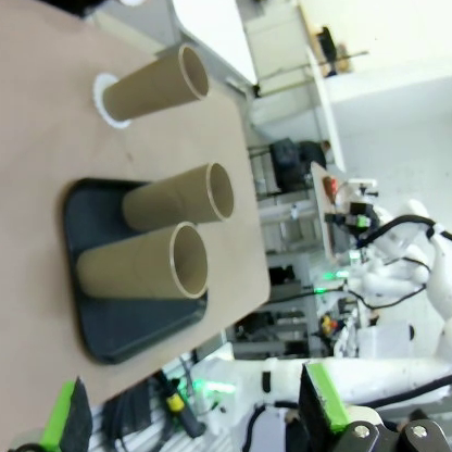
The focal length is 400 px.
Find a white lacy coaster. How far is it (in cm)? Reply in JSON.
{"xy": [100, 86], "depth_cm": 61.0}
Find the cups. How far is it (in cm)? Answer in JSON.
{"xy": [141, 266], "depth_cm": 43.6}
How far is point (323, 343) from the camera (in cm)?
238.4
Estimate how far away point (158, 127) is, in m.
0.739
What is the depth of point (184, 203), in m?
0.540
